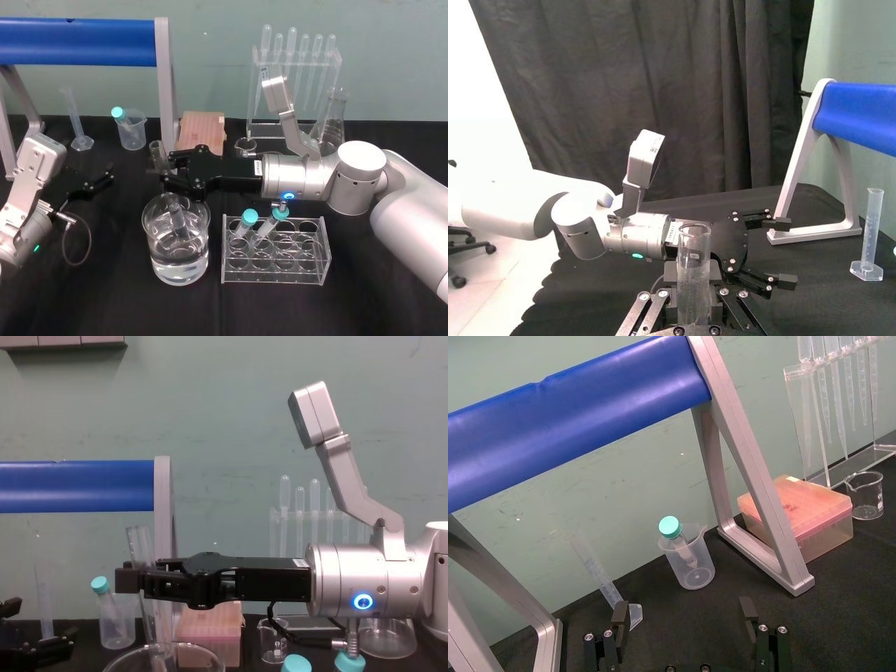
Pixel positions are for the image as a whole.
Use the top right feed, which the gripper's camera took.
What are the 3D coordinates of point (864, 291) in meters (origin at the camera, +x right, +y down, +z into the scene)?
(0.259, 0.162, 0.372)

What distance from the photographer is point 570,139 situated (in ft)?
3.960

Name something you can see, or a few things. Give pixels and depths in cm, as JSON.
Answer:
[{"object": "test tube", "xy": [692, 266], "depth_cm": 14.2}]

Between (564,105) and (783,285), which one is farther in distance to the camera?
(564,105)

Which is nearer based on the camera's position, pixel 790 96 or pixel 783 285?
pixel 783 285

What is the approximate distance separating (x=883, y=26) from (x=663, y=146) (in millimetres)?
843

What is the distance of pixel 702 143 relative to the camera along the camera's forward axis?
1103mm

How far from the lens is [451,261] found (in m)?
1.876

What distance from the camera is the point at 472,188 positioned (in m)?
0.386

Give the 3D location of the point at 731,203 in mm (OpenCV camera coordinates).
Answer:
(135, 73, 654)

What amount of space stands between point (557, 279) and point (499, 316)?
1.230 metres

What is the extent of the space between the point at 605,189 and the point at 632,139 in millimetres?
811

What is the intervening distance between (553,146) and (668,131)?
51.1 cm

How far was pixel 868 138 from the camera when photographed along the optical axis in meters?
0.312

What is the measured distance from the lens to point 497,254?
1.909m

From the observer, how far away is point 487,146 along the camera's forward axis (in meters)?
1.779

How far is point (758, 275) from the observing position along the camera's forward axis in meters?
0.286

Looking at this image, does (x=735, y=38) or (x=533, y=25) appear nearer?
(x=735, y=38)
